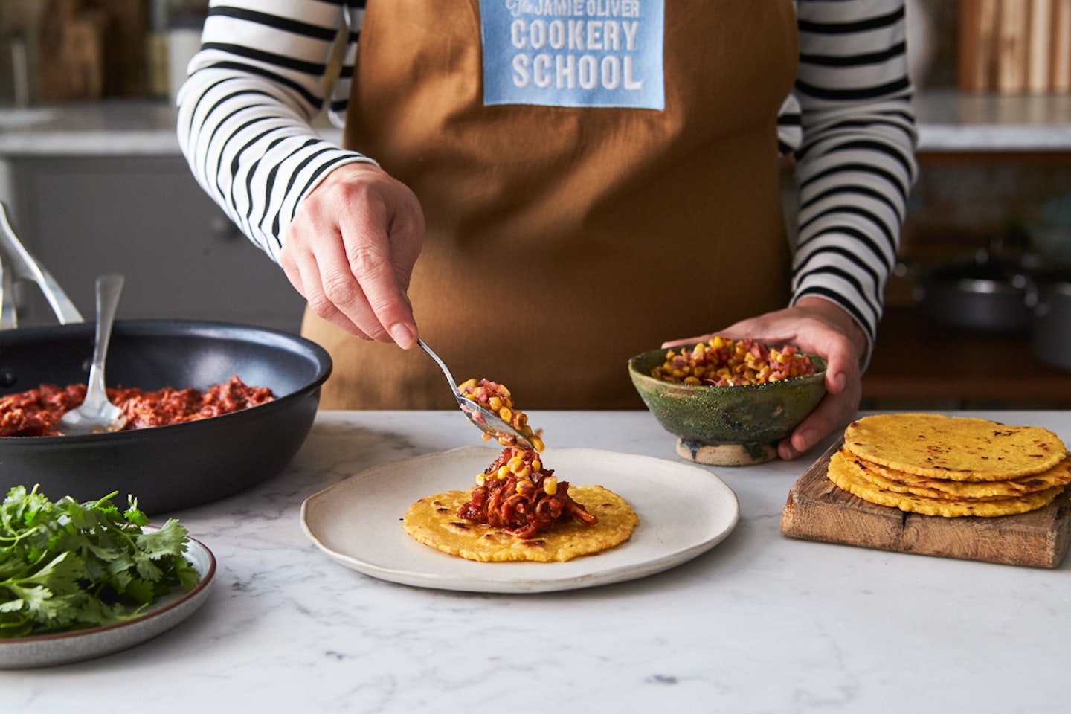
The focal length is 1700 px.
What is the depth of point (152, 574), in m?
0.96
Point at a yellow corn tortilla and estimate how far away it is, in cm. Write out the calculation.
Pixel: (513, 548)
Edge pixels: (406, 531), (635, 524)
Apparent size = √((635 - 406)² + (531 - 524)²) = 229 px
Actual size ≈ 14.3 cm
Depth = focal length × actual size / apparent size = 1700 × 14.3 / 229 = 106.2 cm
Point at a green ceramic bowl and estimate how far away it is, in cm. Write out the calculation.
Pixel: (727, 409)
Edge pixels: (644, 402), (807, 413)
Apparent size = √((807 - 644)² + (413 - 402)²) = 163 px
Actual size ≈ 11.3 cm
Depth = focal length × actual size / apparent size = 1700 × 11.3 / 163 = 117.9 cm
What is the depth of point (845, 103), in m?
1.53
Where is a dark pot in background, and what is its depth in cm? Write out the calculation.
Pixel: (981, 295)
Edge pixels: (922, 292), (1034, 297)
Apparent size = √((1034 - 922)² + (297 - 292)²) = 112 px
Actual size ≈ 15.1 cm
Depth = focal length × actual size / apparent size = 1700 × 15.1 / 112 = 229.2 cm
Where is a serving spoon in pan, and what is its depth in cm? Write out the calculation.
Pixel: (95, 391)
Edge pixels: (89, 431), (112, 275)
Apparent size = √((112 - 89)² + (431 - 275)²) = 158 px
Actual size ≈ 11.6 cm
Depth = focal length × actual size / apparent size = 1700 × 11.6 / 158 = 124.8 cm
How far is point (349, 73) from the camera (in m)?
1.48
